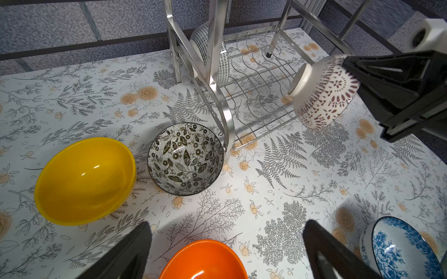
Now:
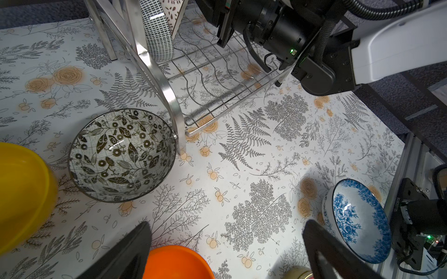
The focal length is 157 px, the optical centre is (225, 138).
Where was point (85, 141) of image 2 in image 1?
[158, 144]
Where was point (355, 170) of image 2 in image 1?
[403, 210]
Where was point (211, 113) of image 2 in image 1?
[254, 132]
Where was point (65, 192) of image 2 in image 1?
[136, 181]
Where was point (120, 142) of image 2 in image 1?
[179, 148]
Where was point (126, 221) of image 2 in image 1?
[176, 214]
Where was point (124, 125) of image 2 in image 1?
[184, 135]
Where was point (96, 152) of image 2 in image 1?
[162, 153]
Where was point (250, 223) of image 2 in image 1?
[281, 241]
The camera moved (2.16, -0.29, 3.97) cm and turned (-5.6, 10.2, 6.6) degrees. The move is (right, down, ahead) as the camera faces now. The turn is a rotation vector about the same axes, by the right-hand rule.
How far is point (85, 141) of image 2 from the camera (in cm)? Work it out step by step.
Match in image 1: (158, 144)
Lens distortion: small
Corrected for the turn = (158, 144) rotated by (5.6, -10.2, -6.6) degrees = (122, 139)
Parallax in x = 122 - 85 = 37 px
Pixels from centre = 122 - 225 = -103 px
Depth = (focal length × move right - pixels from centre × move ahead) / parallax = (157 × 2.16 - (-103) × 3.97) / 37 = (339.12 - (-408.91)) / 37 = 748.03 / 37 = 20.2 cm
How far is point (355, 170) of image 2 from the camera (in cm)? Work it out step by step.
Match in image 1: (403, 210)
Lens distortion: small
Corrected for the turn = (403, 210) rotated by (5.6, -10.2, -6.6) degrees = (350, 167)
Parallax in x = 350 - 355 = -5 px, too small to triangulate
Depth by eye ≈ 38.4 cm
